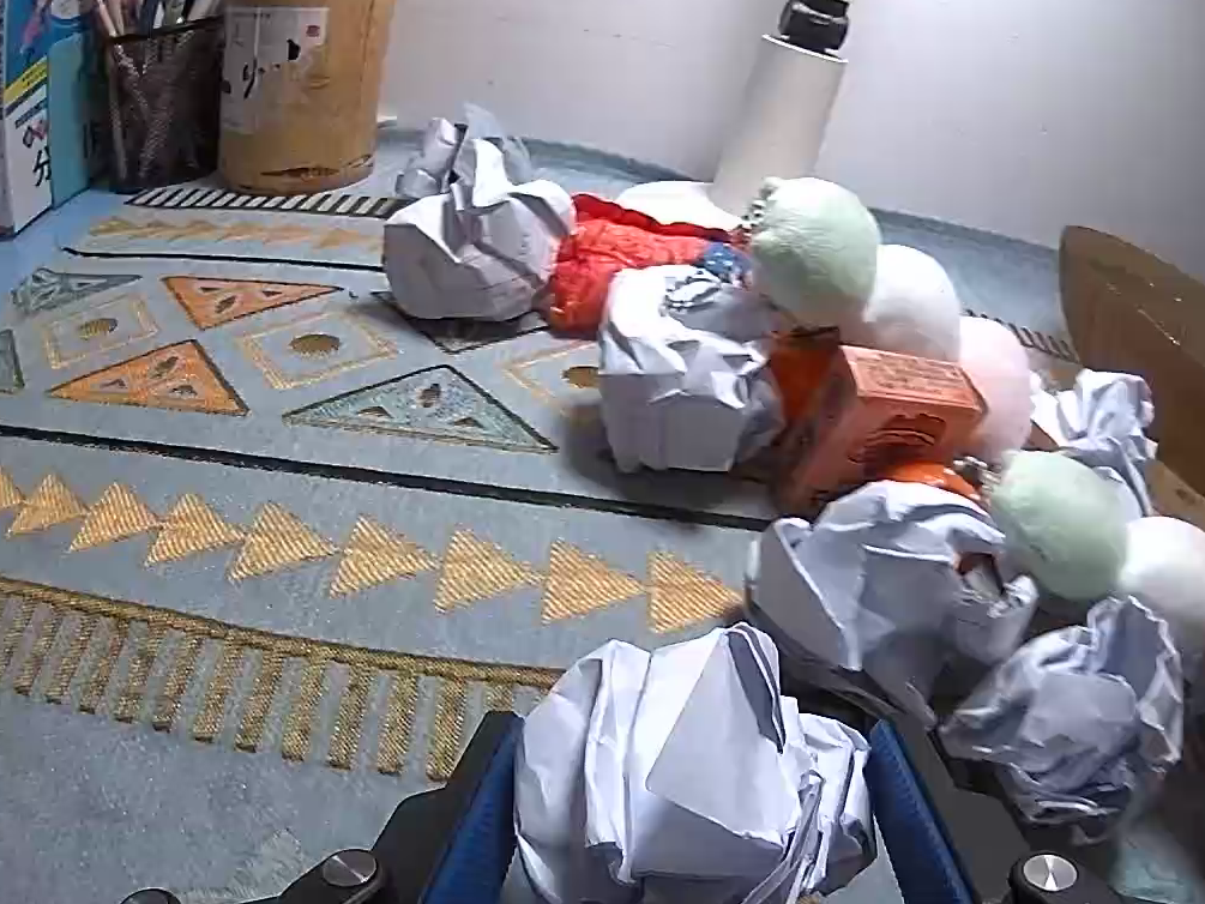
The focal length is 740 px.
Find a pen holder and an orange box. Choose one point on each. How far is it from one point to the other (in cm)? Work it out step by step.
Pen holder: at (300, 85), depth ≈ 27.1 cm
Orange box: at (880, 409), depth ≈ 18.4 cm
Difference across the image ≈ 30.4 cm
Depth difference = 27.1 - 18.4 = 8.7 cm
Straight-line distance = √(difference across the image² + depth difference²) = √(30.4² + 8.7²) = 31.6 cm
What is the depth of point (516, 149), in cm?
30.5
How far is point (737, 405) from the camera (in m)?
0.188
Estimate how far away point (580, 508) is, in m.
0.201
